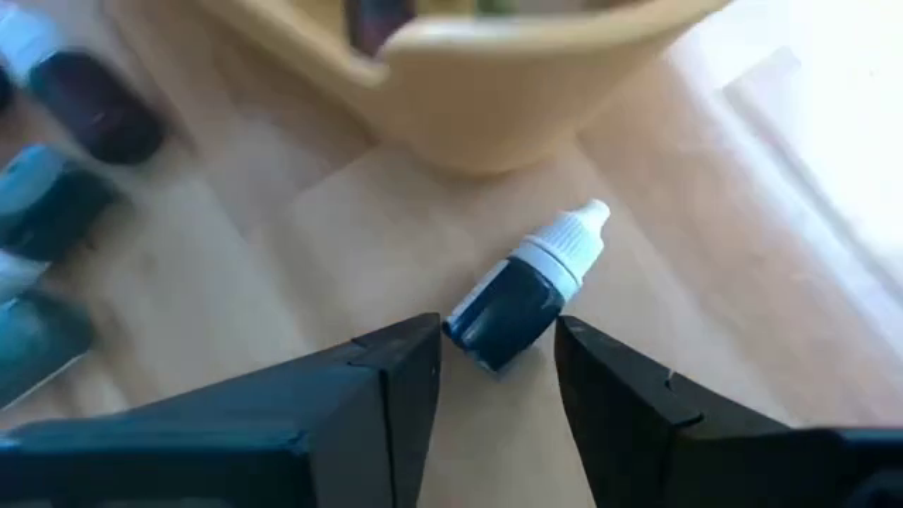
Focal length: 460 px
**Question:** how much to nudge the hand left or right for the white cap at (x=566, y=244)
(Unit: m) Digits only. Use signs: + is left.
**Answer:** -0.014

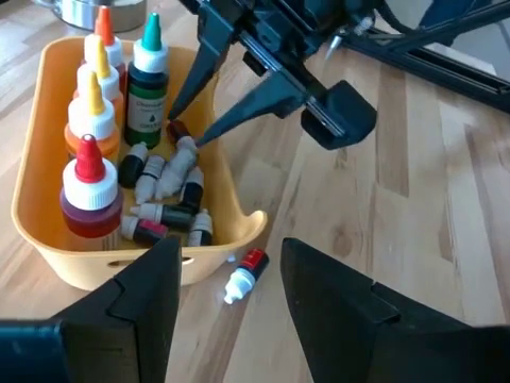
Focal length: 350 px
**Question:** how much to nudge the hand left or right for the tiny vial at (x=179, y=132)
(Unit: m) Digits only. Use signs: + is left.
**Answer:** +0.036

